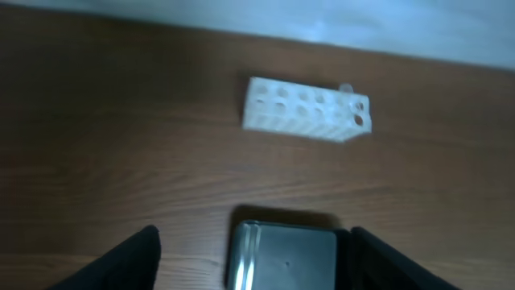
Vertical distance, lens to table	43 centimetres
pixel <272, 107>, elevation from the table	8 centimetres
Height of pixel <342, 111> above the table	9 centimetres
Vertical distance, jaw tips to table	33 centimetres
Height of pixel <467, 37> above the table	8 centimetres
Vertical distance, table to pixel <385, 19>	9 centimetres
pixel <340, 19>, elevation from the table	8 centimetres
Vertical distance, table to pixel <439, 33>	8 centimetres
